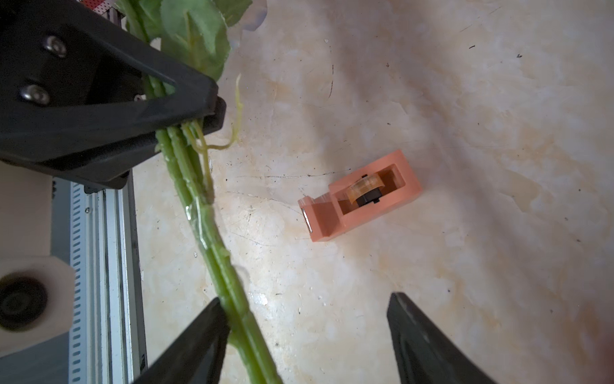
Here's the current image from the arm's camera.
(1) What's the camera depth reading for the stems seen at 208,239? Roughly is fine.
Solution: 90 millimetres.
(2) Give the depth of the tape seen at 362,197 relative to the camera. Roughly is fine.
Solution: 222 millimetres.
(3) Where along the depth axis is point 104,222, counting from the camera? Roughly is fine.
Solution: 402 millimetres.
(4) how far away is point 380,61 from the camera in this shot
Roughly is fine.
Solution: 304 millimetres.
